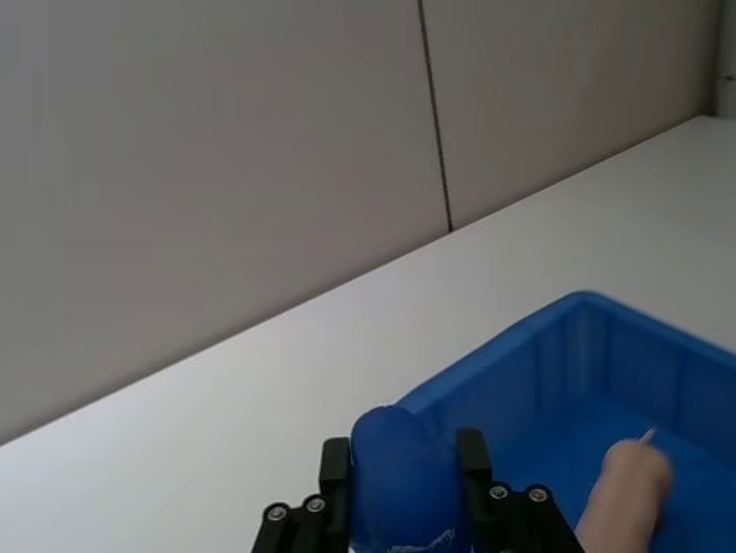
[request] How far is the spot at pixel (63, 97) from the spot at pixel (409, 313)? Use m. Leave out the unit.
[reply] 0.293
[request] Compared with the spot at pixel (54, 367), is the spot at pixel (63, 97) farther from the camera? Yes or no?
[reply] No.
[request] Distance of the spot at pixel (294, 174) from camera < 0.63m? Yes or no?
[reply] Yes.
